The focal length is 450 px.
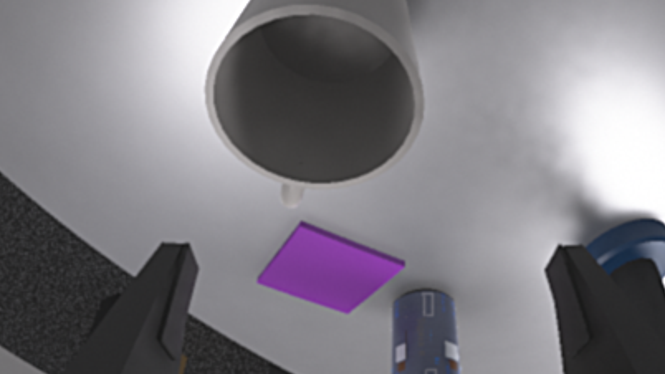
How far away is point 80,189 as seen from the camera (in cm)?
29.7

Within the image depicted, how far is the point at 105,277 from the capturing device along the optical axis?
6.338 ft

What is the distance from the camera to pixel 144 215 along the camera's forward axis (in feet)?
1.016

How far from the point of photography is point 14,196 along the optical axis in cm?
157.9

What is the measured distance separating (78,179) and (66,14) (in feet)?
0.439

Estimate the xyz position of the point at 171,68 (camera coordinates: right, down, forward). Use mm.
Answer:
(-86, -62, 221)

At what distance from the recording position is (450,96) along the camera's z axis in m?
0.221

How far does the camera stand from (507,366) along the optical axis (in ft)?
1.489

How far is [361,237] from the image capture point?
1.000ft

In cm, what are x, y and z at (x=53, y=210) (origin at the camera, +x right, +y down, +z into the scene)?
(-23.1, 2.3, 32.0)

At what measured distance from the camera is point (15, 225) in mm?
1738
